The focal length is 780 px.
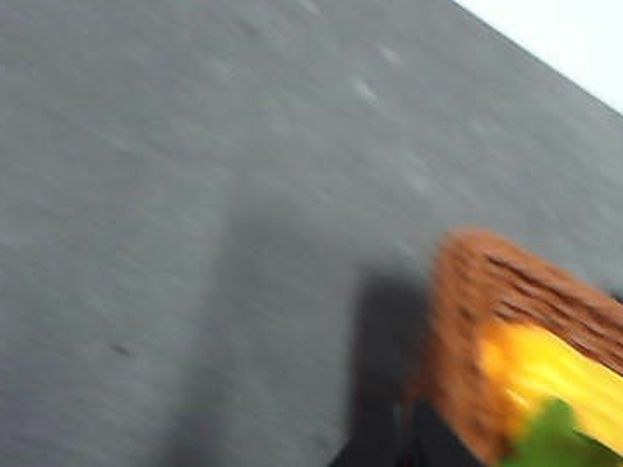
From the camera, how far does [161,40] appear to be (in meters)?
0.399

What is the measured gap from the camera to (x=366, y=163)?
1.401ft

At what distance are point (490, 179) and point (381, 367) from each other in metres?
0.221

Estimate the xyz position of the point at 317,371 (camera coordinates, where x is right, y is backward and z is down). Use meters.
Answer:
(0.002, -0.299, 0.052)

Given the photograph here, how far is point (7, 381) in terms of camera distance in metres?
0.233

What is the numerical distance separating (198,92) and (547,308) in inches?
7.61

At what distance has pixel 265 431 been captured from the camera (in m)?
0.266

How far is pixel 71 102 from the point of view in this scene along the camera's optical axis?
0.332 meters

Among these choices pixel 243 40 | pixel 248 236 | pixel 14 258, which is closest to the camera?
pixel 14 258

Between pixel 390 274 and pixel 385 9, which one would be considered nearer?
pixel 390 274

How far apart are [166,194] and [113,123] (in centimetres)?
4.0

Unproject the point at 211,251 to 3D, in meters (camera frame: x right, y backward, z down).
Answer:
(-0.038, -0.313, 0.007)

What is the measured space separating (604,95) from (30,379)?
0.678 metres

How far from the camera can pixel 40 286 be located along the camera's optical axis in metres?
0.262

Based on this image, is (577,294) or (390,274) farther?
(390,274)

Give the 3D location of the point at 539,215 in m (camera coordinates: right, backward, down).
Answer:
(0.149, -0.501, -0.012)

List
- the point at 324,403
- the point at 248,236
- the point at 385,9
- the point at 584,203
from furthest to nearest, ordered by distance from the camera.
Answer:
the point at 385,9
the point at 584,203
the point at 248,236
the point at 324,403

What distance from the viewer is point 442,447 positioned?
107 millimetres

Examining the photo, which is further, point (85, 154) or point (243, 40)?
point (243, 40)

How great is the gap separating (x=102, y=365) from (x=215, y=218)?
0.092 metres

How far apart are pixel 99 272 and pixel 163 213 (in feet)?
0.147

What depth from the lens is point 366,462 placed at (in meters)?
0.103

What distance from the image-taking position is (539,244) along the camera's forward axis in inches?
18.60
